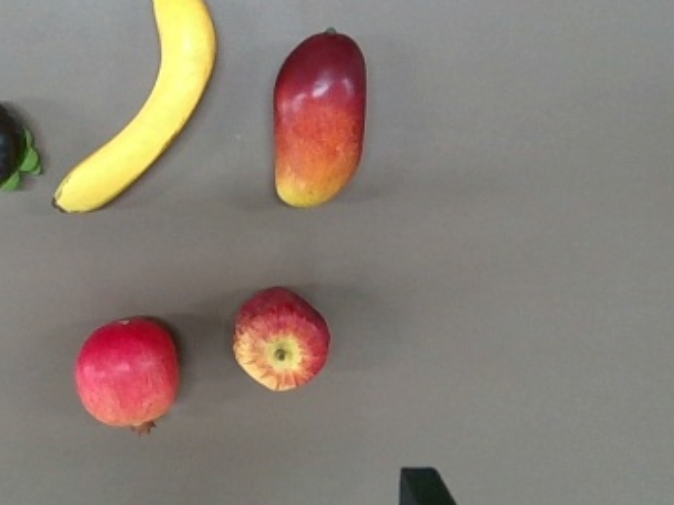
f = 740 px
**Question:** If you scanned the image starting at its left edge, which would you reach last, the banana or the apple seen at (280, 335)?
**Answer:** The apple.

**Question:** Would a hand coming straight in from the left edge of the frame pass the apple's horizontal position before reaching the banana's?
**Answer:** No.

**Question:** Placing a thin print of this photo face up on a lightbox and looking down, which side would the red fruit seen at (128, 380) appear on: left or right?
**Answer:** Left.

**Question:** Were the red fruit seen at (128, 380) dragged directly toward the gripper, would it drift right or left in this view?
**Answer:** Right.

